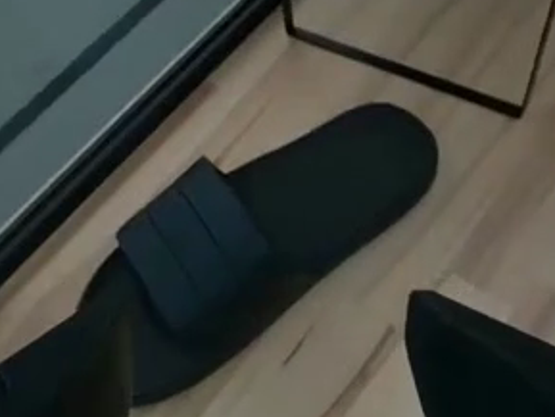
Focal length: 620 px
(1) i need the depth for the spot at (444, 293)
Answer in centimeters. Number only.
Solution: 40
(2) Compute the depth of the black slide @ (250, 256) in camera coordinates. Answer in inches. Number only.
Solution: 14
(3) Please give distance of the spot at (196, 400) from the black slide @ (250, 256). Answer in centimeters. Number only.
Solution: 10
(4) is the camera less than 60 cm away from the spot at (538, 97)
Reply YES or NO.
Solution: YES
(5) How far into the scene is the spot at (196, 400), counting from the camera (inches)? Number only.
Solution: 15
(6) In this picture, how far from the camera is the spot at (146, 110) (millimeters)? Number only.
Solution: 496
